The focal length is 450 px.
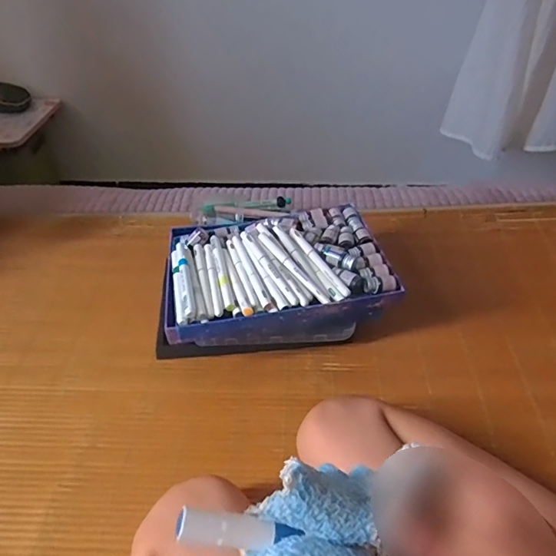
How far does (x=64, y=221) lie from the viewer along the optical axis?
808 millimetres

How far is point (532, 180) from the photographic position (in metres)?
1.054

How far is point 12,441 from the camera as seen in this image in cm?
52.4

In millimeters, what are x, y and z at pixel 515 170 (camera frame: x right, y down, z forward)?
(553, -249, 1048)

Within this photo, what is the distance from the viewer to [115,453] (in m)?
0.510

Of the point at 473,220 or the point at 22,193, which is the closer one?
the point at 473,220

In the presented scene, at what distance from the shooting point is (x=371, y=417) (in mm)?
448

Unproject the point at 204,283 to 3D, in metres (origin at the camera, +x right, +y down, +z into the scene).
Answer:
(-0.091, 0.007, 0.560)

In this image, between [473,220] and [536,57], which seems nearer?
[473,220]

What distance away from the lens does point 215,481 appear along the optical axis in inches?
16.45

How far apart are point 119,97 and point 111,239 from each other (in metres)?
0.888

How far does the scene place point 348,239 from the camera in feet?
2.004

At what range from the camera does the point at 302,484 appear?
6.93 inches

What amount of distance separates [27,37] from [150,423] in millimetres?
1324

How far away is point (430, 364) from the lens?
0.583 meters

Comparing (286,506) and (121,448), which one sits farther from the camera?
(121,448)

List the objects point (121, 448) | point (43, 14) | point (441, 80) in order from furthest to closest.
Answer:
point (43, 14) > point (441, 80) > point (121, 448)

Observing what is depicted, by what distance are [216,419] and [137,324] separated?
0.639 feet

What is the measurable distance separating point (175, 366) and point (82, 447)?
0.141 metres

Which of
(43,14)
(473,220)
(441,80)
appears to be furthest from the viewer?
(43,14)

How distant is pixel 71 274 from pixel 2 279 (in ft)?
0.352

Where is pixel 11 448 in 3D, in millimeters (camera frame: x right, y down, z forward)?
(-306, 196, 517)

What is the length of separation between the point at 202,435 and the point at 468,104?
0.993 m
